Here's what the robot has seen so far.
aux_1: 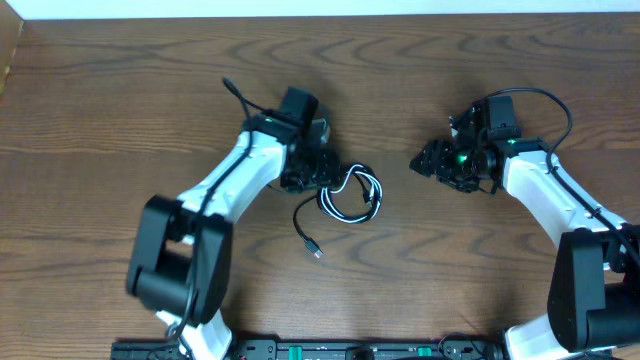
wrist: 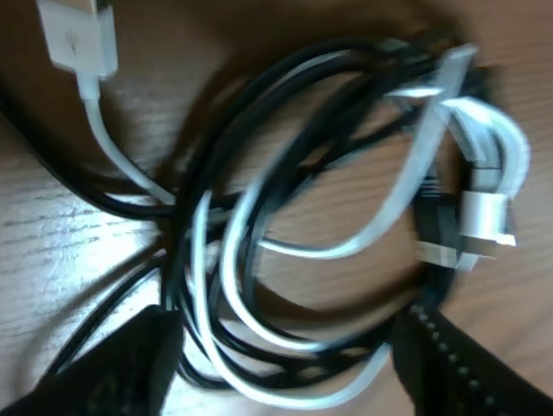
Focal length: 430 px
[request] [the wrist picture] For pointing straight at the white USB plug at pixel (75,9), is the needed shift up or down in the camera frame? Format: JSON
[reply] {"result": "up"}
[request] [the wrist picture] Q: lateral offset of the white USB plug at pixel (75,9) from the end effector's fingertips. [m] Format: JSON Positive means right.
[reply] {"right_m": -0.048}
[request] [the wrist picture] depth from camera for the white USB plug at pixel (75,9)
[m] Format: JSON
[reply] {"result_m": 0.096}
